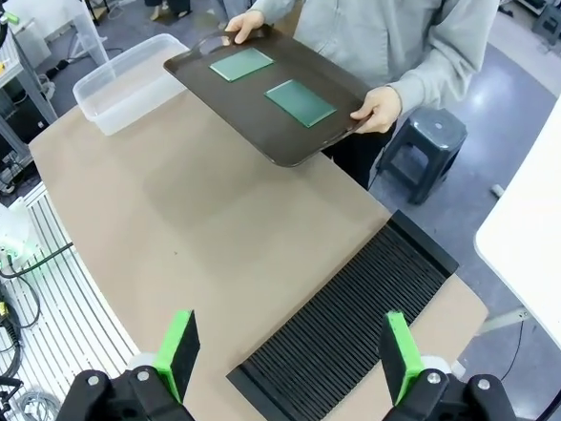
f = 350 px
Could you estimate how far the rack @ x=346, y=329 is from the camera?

~0.618 m

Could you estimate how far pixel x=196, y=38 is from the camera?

~2.330 m

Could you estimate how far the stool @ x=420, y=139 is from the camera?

~1.506 m

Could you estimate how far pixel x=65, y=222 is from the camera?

~0.729 m

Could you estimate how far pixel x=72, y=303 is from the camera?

~0.773 m

